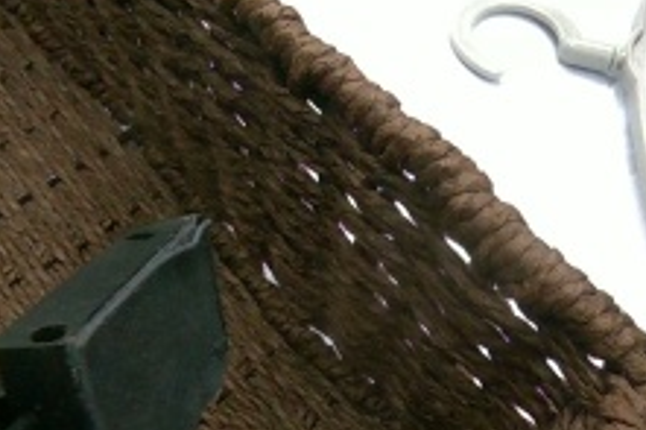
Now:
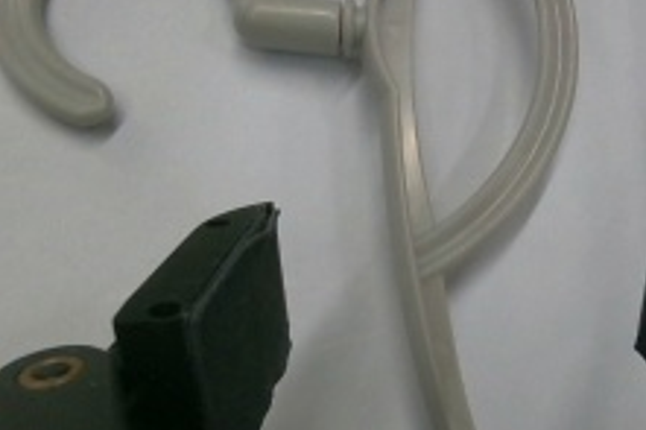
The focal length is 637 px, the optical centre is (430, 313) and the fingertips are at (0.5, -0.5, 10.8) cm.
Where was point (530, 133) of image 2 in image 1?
out of view
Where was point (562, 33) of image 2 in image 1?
out of view
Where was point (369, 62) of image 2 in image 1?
[625, 73]
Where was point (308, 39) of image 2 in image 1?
[594, 61]
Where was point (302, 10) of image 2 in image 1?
[596, 45]
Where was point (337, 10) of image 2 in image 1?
[613, 48]
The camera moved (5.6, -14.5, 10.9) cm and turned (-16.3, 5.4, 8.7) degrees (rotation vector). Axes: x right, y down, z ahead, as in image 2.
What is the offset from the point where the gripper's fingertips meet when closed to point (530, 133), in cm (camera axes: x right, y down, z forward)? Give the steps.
Match in image 1: out of view, so can't triangulate
Depth by eye ≈ 16.0 cm
Right of the camera = (x − centre x) × depth ÷ focal length = (530 − 430) × 16.0 ÷ 637 = 2.5 cm
Down from the camera = (y − centre y) × depth ÷ focal length = (133 − 313) × 16.0 ÷ 637 = -4.5 cm
Offset = (right, down, depth) − fingertips = (2.5, -4.5, 16.0) − (0.5, -0.5, 10.8) = (2.0, -4.0, 5.2) cm
Would closing now pinch that exact spot? no
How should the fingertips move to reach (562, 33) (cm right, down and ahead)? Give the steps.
Match in image 1: out of view, so can't triangulate
Depth by eye ≈ 16.4 cm
Right of the camera = (x − centre x) × depth ÷ focal length = (562 − 430) × 16.4 ÷ 637 = 3.4 cm
Down from the camera = (y − centre y) × depth ÷ focal length = (33 − 313) × 16.4 ÷ 637 = -7.2 cm
Offset = (right, down, depth) − fingertips = (3.4, -7.2, 16.4) − (0.5, -0.5, 10.8) = (2.9, -6.7, 5.6) cm
Would closing now pinch that exact spot? no
